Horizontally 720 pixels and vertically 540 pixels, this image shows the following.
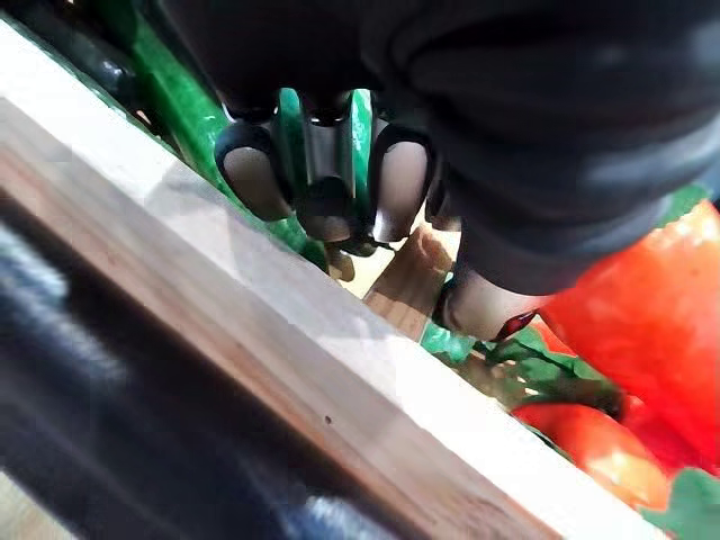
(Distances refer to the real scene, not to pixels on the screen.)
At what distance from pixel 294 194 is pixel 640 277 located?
0.315 ft

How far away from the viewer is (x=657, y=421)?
0.104 m

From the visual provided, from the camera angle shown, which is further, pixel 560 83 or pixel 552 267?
pixel 552 267

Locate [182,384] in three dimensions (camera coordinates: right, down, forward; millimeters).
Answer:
(-43, 25, 79)

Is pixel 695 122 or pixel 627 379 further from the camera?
pixel 627 379

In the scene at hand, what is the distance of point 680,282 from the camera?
0.272 feet

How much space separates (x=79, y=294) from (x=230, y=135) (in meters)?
0.049

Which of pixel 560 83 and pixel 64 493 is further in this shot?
pixel 64 493

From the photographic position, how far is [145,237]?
74mm

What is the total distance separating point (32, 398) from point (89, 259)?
3.2cm

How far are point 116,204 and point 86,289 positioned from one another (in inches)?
0.77

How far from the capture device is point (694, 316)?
84 millimetres

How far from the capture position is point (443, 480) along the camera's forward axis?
0.074 m

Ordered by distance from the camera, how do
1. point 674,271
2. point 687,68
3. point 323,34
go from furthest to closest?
point 674,271, point 323,34, point 687,68

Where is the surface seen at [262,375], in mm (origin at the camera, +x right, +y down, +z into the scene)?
(-24, 22, 77)

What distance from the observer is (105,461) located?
6.9 centimetres

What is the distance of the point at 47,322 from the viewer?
0.232 feet

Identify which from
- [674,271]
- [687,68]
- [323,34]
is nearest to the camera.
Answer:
[687,68]

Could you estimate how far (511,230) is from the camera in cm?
6.1

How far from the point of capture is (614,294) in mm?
86

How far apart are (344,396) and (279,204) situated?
0.060 metres

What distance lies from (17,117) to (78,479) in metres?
0.078

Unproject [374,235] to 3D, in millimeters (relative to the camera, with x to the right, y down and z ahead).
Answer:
(2, -14, 109)
